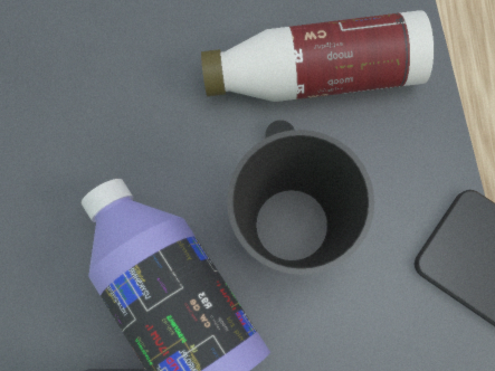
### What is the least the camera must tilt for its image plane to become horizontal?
12°

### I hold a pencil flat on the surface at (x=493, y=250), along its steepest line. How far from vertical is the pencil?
90°

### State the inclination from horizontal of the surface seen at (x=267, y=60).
23°

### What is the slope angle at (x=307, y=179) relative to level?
83°

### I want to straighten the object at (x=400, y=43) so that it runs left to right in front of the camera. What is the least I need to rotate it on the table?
7°

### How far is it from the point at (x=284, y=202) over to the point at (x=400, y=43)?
5.0 in

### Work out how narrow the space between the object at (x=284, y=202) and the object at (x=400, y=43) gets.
2.1 in

